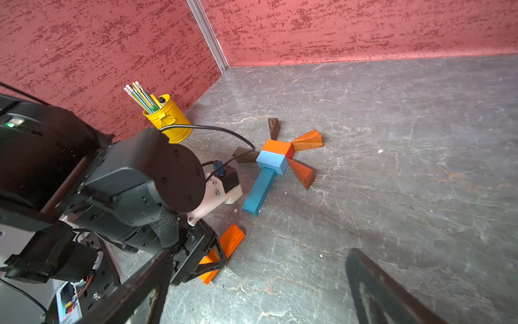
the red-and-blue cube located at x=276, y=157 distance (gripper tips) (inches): 11.1
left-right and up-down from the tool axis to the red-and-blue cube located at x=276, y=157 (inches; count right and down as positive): [1.5, 2.9]
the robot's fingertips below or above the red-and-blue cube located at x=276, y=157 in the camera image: below
